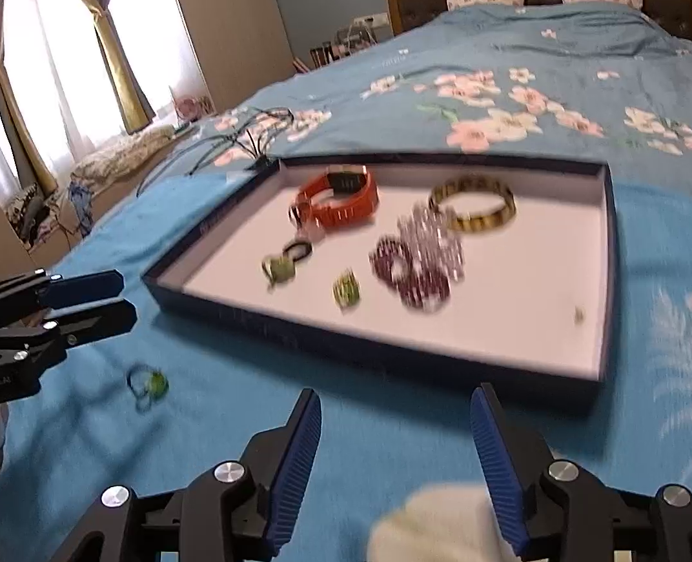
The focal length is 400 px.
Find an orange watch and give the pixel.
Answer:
[341, 202]

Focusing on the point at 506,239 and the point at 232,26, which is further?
the point at 232,26

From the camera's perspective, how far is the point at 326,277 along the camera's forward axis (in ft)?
0.835

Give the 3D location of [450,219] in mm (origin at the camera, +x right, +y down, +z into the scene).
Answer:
(67, -41, 249)

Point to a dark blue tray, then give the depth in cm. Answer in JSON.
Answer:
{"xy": [366, 351], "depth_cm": 17.3}

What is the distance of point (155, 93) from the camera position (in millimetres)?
2278

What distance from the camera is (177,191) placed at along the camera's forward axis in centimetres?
49.1

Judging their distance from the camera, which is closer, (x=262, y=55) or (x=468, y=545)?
(x=468, y=545)

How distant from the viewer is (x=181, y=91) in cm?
237.1

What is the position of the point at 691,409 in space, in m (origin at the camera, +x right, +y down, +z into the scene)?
(0.147, 0.054, 0.115)

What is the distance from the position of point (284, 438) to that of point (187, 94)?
2.832 metres

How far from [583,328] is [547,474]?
5.01 inches

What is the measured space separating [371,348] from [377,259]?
3.49 inches

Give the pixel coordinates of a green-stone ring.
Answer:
(148,384)

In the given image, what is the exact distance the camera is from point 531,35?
1.190 metres

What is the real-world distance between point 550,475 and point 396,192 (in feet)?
0.893

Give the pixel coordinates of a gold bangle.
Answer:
(473,206)

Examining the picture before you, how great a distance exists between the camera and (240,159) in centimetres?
83.2

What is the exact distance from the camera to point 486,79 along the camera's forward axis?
701 mm

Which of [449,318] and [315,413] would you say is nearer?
[315,413]

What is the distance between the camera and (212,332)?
0.247 meters
